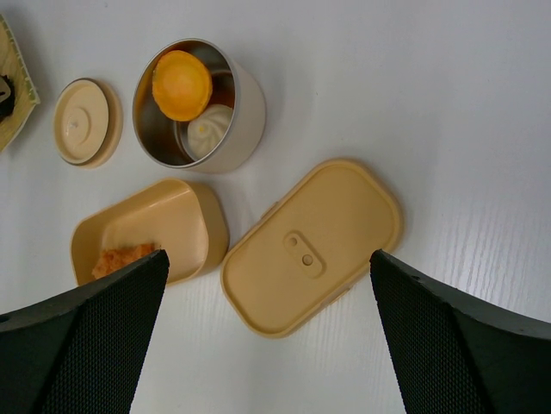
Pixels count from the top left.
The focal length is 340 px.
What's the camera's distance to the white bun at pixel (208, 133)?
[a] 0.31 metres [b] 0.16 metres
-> a
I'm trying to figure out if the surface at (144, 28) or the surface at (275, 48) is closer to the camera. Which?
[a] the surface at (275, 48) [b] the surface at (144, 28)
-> a
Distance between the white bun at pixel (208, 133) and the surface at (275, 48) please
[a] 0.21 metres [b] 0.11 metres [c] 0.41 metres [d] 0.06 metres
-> b
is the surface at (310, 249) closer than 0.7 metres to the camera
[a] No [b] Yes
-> b
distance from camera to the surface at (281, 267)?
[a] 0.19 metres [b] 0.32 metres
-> b
